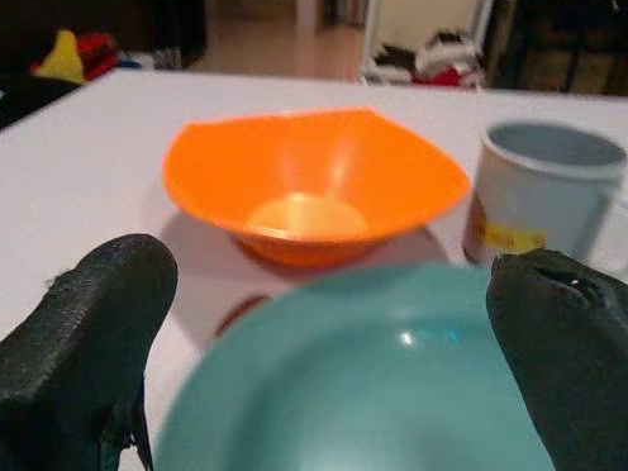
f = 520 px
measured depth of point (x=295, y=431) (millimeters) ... 205
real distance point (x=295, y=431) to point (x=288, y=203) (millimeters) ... 194
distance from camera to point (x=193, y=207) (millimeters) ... 259
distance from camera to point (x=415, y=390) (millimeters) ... 227
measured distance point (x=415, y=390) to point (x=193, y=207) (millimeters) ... 137
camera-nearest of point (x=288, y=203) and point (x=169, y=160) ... point (x=169, y=160)
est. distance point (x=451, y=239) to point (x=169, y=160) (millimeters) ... 189
